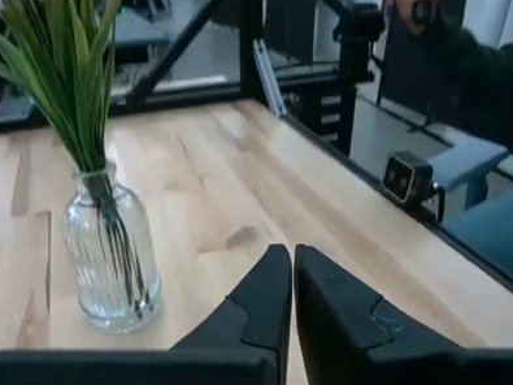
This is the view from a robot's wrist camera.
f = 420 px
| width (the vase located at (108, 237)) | 2.2 in |
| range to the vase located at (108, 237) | 11.4 in |
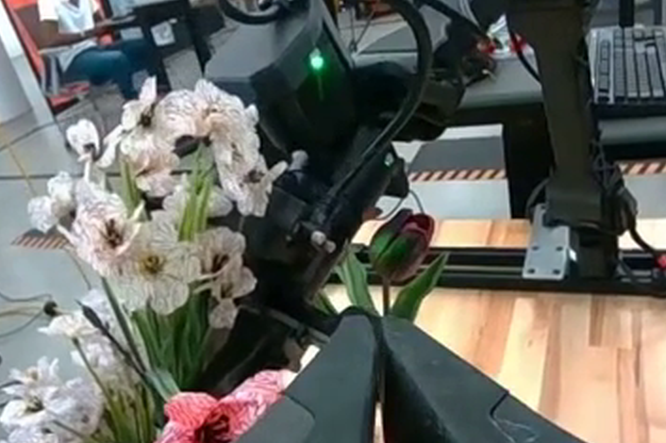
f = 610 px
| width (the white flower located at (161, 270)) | 1.1 in |
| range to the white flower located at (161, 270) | 9.3 in |
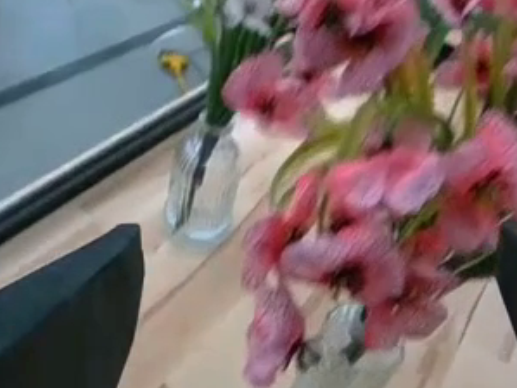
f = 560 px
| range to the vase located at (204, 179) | 19.0 in |
